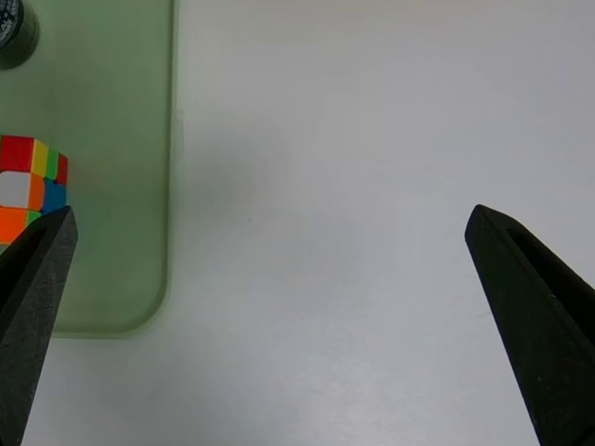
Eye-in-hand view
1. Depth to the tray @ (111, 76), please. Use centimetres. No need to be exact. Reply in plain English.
From where the picture was taken, the tray @ (111, 76) is about 31 cm away.
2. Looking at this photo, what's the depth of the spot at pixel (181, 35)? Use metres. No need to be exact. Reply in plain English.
The distance from the camera to the spot at pixel (181, 35) is 0.32 m.
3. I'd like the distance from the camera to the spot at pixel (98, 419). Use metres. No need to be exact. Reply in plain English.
The camera is separated from the spot at pixel (98, 419) by 0.29 m.
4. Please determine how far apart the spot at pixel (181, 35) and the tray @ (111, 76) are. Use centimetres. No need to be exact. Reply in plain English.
A straight line from the spot at pixel (181, 35) to the tray @ (111, 76) would be 5 cm long.
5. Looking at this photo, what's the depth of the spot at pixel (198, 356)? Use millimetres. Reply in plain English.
From the viewpoint of this photo, the spot at pixel (198, 356) is 303 mm away.
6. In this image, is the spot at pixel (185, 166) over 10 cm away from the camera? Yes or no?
yes
